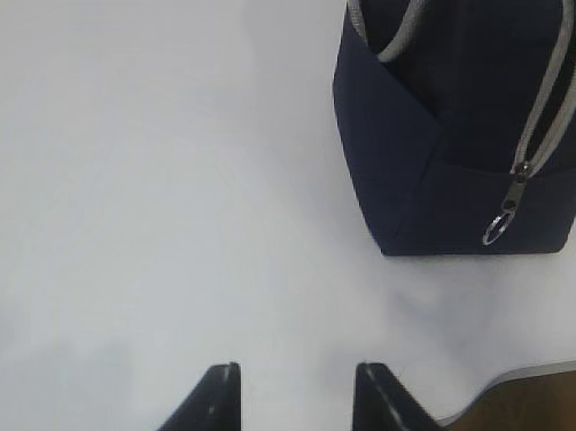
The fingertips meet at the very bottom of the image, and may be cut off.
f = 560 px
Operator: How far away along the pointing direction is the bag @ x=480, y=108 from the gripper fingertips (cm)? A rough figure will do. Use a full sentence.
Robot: Counting only the direction the gripper points, the bag @ x=480, y=108 is ahead of the jaw tips by 22 cm.
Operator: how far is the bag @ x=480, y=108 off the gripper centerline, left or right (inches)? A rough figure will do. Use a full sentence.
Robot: The TCP must translate sideways to align with the bag @ x=480, y=108, by 4 in right.
